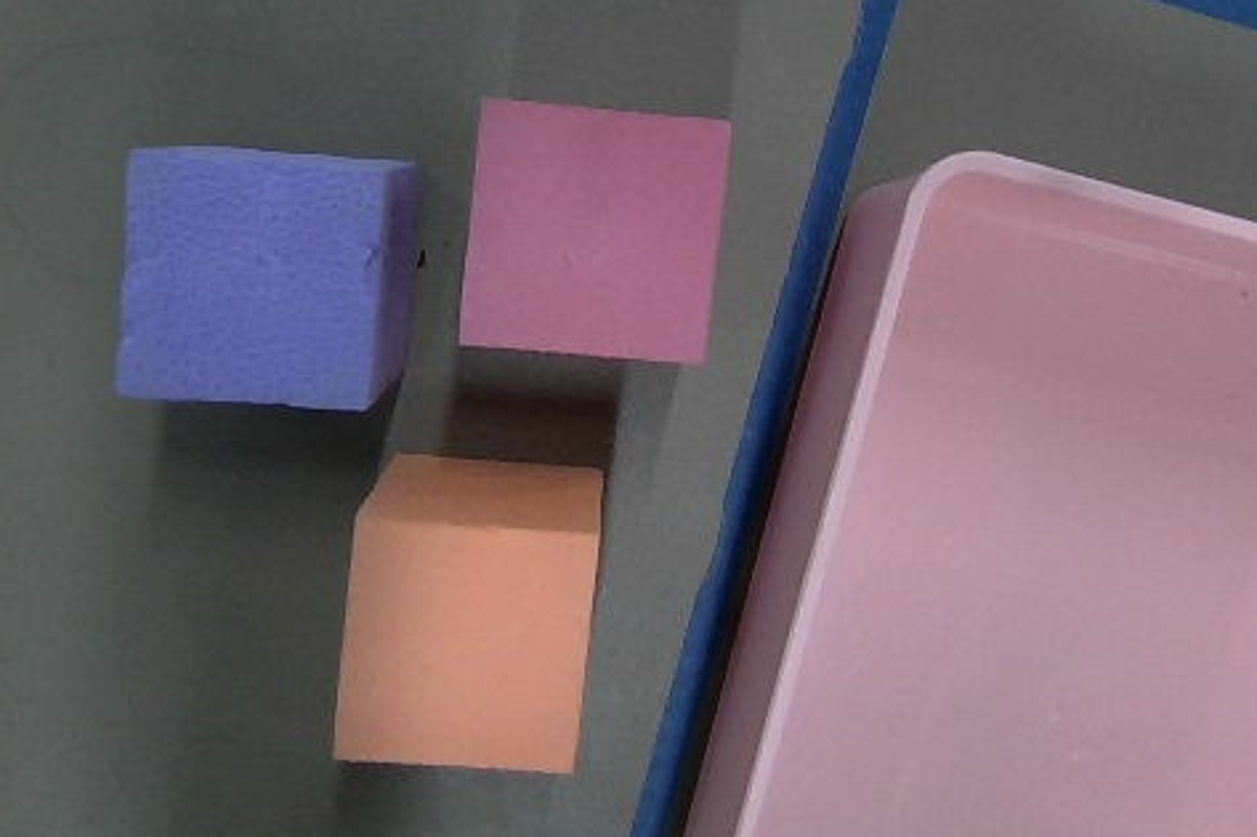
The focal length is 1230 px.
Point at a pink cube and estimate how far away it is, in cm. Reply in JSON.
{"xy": [596, 229], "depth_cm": 29.4}
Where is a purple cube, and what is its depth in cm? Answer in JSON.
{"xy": [269, 280], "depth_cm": 28.9}
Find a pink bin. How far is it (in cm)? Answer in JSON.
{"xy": [1122, 540], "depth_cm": 37.2}
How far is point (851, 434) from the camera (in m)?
0.268
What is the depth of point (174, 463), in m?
0.348
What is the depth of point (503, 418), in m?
0.355
